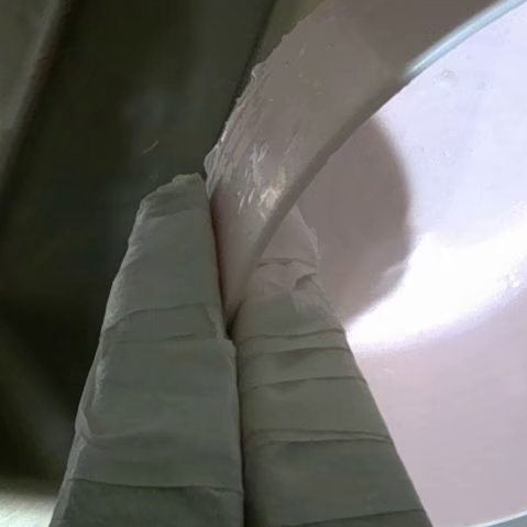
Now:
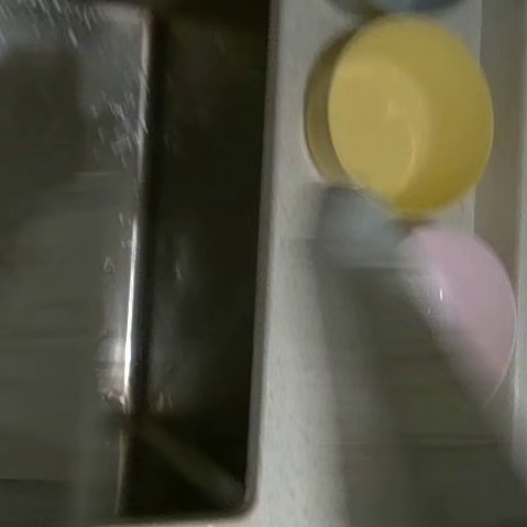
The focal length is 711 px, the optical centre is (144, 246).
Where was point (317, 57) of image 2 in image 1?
out of view
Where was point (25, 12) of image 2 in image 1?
out of view
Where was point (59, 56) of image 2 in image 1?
out of view
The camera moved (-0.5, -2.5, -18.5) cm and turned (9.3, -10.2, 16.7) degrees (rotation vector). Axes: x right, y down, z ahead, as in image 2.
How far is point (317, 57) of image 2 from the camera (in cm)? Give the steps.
In image 1: out of view, so can't triangulate
Estimated depth: about 48.6 cm
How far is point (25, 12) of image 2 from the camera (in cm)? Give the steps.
In image 1: out of view, so can't triangulate
Estimated depth: about 64.5 cm
